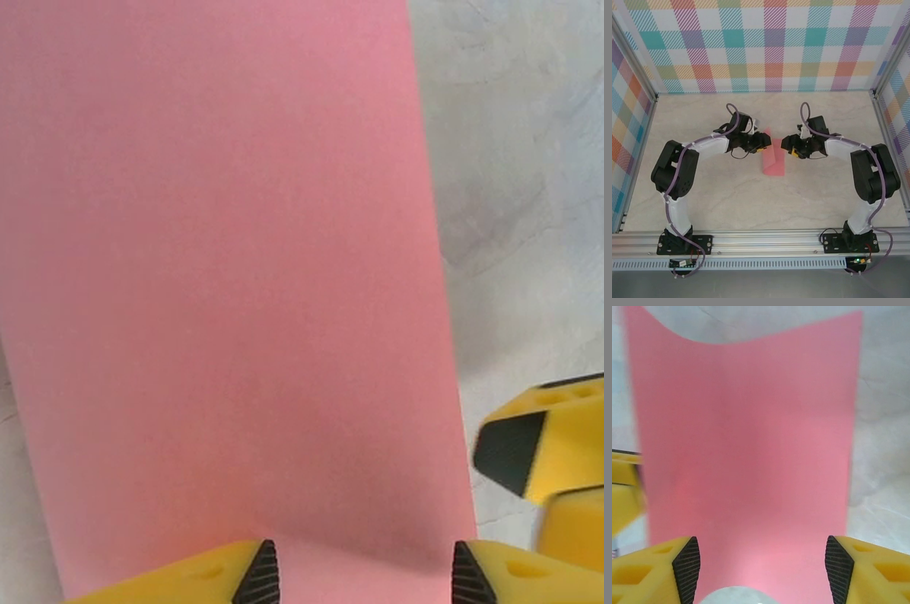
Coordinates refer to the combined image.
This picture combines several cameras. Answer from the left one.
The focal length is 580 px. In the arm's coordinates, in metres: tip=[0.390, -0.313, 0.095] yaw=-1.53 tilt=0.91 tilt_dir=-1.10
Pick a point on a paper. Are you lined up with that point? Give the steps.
Paper: at (206, 292)
Spot straight below the gripper: (283, 536)
Offset right in the image ≈ -0.007 m
Offset up in the image ≈ 0.044 m
Image right, in the arm's axes = (cos(yaw), sin(yaw)) = (cos(-1.53), sin(-1.53)) = (0.041, -0.999)
Image up, in the arm's axes = (-sin(yaw), cos(yaw)) = (0.999, 0.041)
Move = offset right * image right + offset up * image up = -0.007 * (0.041, -0.999) + 0.044 * (0.999, 0.041) = (0.044, 0.009) m
Goal = tip + move = (0.390, -0.313) + (0.044, 0.009) = (0.434, -0.304) m
Distance to move = sqrt(0.044^2 + 0.009^2) = 0.045 m
Lined up (within 0.02 m)? 0.045 >= 0.02, so no
